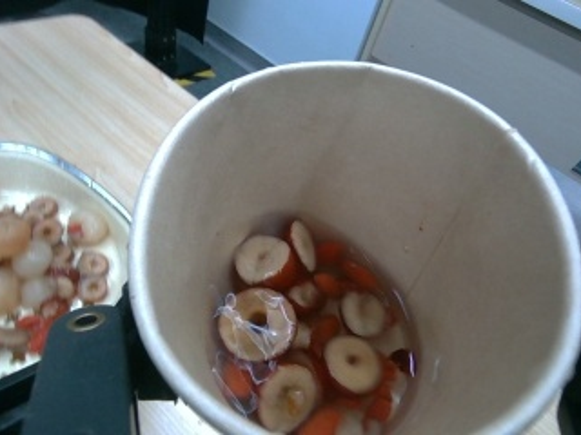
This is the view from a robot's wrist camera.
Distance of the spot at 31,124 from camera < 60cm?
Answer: yep
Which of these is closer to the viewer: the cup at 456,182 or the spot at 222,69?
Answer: Going with the cup at 456,182.
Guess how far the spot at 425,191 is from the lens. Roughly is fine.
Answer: 11cm from the camera.
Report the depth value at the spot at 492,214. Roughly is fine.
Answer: 9cm.
